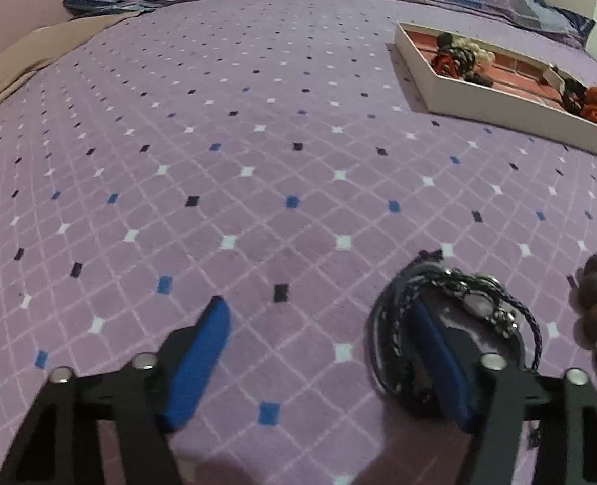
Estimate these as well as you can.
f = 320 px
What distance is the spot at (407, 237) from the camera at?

It's about 14.6 cm away.

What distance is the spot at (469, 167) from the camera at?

It's about 18.7 cm away.

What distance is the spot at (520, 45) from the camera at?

It's about 52.0 cm away.

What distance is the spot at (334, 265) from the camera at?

It's about 13.4 cm away.

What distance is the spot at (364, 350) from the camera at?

It's about 11.0 cm away.

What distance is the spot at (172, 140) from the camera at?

It's about 20.1 cm away.

